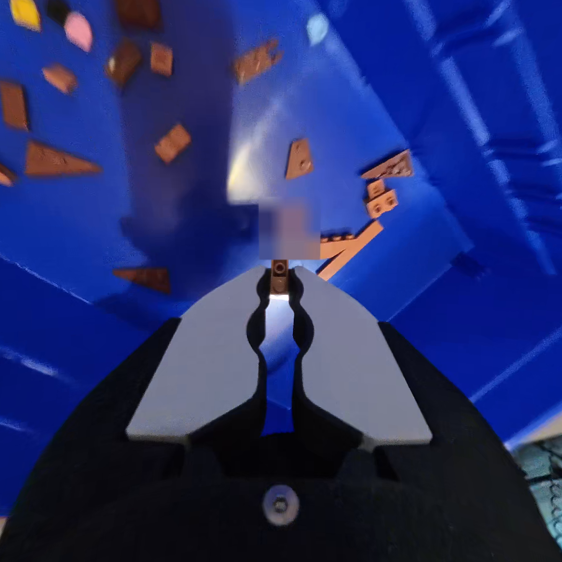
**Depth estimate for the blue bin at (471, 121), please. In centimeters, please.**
About 12.3 cm.

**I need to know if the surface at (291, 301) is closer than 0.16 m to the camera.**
Yes.

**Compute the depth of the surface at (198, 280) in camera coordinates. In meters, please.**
About 0.182 m.

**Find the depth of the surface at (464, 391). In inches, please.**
About 6.6 in.

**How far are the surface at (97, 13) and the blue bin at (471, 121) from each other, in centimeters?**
About 15.1 cm.

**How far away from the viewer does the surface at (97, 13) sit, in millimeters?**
About 123 mm.

